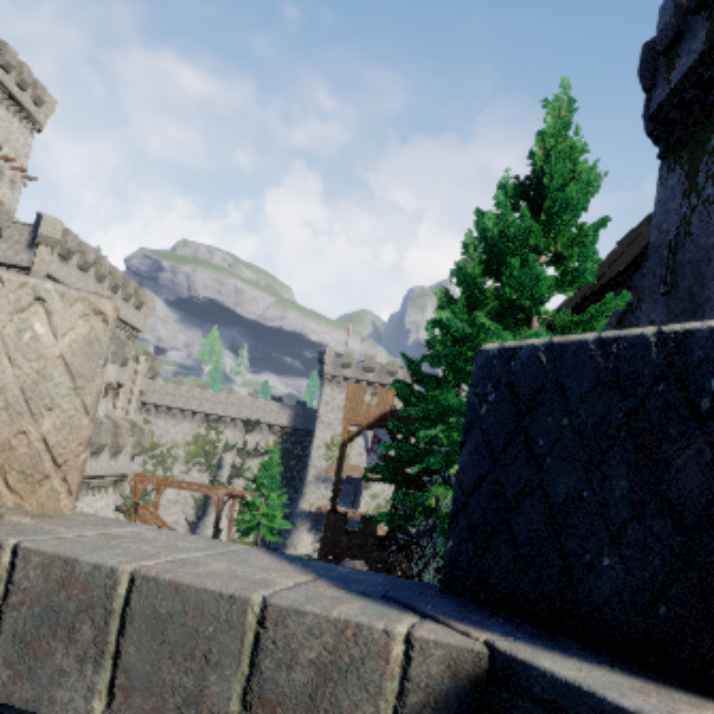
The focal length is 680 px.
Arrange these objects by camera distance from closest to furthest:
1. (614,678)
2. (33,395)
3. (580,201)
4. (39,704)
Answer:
(614,678) < (39,704) < (33,395) < (580,201)

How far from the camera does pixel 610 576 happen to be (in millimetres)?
1956

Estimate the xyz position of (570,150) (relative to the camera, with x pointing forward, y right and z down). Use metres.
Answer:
(16.33, 5.12, -4.86)

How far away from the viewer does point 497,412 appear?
8.42 feet

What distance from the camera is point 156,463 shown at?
78.1 meters

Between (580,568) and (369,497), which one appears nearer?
(580,568)

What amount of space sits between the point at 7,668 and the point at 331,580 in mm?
1084

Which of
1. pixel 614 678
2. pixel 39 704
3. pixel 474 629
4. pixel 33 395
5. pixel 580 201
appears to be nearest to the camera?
pixel 614 678

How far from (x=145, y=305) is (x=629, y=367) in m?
66.0

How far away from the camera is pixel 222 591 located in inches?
81.2

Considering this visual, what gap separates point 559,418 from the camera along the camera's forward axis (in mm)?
2285

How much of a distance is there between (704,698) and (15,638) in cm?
205

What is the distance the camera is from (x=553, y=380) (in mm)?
2355

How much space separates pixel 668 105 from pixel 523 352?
24188mm

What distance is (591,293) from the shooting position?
27.5 m

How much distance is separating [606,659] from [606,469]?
1.81 ft

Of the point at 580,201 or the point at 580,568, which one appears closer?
the point at 580,568

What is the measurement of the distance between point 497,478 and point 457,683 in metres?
0.83

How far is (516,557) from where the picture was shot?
90.6 inches

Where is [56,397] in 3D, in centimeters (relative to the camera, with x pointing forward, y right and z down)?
(305, -131, 19)

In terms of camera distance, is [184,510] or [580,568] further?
[184,510]

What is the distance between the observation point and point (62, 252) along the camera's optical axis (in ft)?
154

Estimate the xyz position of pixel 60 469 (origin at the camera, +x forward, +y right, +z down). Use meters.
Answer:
(3.04, -1.30, 0.51)
